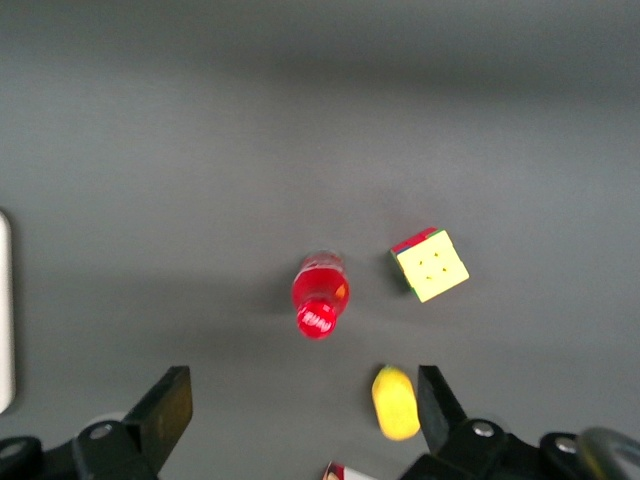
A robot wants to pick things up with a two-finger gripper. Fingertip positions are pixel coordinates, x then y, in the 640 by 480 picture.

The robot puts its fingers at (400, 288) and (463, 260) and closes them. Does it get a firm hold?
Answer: Yes

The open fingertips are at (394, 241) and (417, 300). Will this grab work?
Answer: Yes

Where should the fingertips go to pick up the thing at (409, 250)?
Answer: [[393, 279], [456, 244]]

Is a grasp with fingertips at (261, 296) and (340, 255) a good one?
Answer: No

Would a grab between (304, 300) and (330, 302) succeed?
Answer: No

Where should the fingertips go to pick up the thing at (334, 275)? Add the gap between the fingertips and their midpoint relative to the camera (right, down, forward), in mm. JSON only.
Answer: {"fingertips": [[285, 298], [349, 303]], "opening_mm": 50, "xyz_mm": [-5, 47, 297]}

